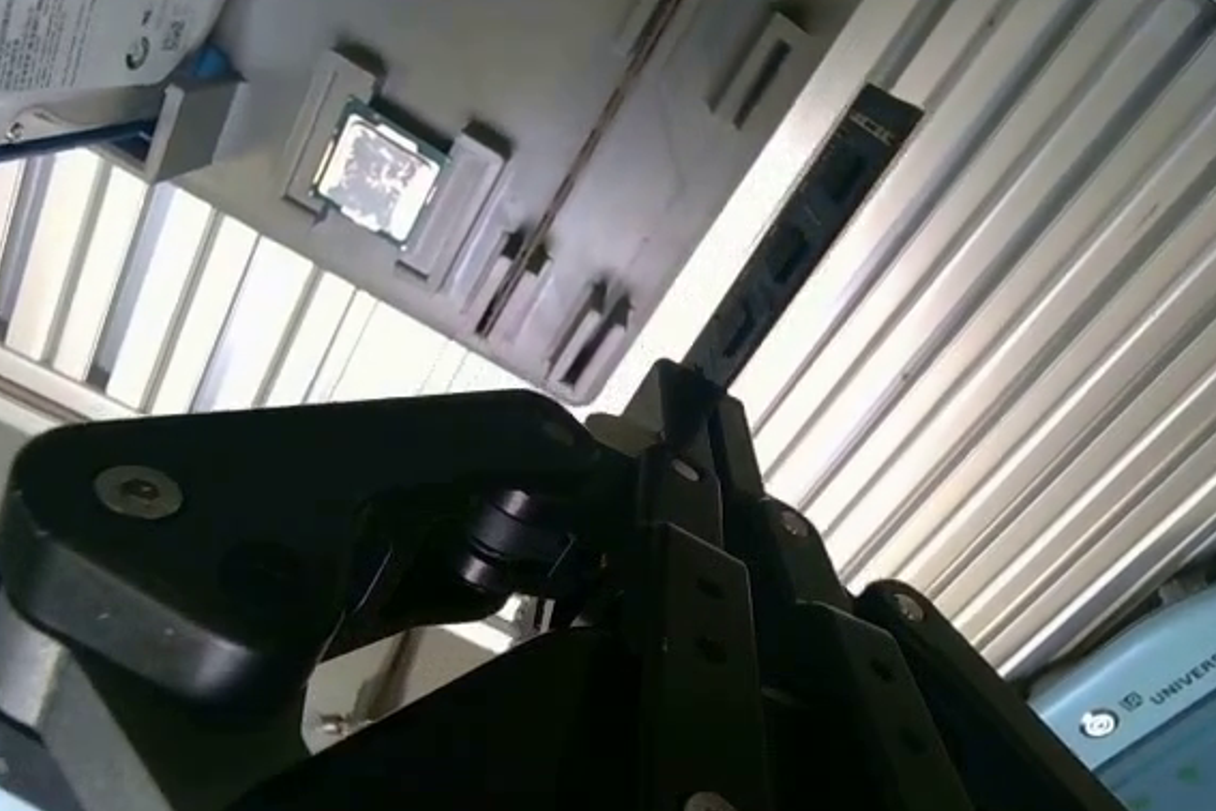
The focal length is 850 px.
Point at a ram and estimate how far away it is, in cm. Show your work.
Position in the image: (809, 224)
Endpoints: (708, 377), (895, 96)
Span in pixels = √((895 − 708)² + (377 − 96)²) = 338 px
Physical span ≈ 5.4 cm
Distance = focal length × physical span ÷ span in pixels = 850 × 5.4 ÷ 338 = 13.6 cm
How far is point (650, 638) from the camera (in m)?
0.080
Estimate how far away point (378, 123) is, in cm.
27.6
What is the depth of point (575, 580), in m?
0.111
